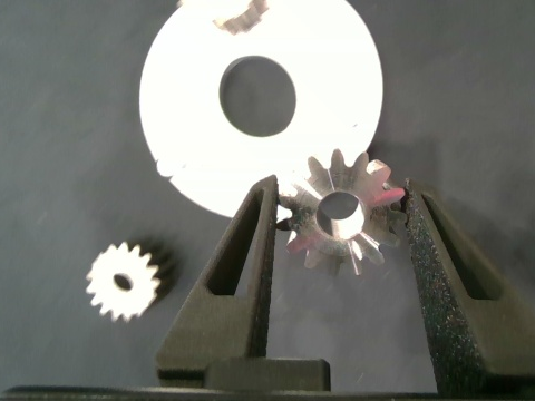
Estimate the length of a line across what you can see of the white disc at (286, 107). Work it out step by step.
Real span ~ 13.6 cm
Edge pixels: (141, 110), (380, 106)
Span in the image = sqrt((380 - 141)**2 + (110 - 106)**2) = 239 px
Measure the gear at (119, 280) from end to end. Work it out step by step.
Real span ~ 3.9 cm
Edge pixels: (95, 262), (149, 302)
Span in the image = sqrt((149 - 95)**2 + (302 - 262)**2) = 67 px
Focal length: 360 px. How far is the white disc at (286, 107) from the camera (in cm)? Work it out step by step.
Depth = focal length * real span / span in the image = 360 * 13.6 / 239 = 20.5 cm
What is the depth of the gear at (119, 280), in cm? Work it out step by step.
Depth = focal length * real span / span in the image = 360 * 3.9 / 67 = 21.0 cm
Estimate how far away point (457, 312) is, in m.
0.076
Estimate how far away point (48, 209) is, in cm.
23.0
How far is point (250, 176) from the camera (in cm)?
20.8
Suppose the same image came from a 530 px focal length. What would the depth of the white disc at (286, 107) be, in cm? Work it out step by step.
Depth = focal length * real span / span in the image = 530 * 13.6 / 239 = 30.2 cm
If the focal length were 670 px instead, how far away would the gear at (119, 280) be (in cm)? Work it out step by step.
Depth = focal length * real span / span in the image = 670 * 3.9 / 67 = 39.0 cm
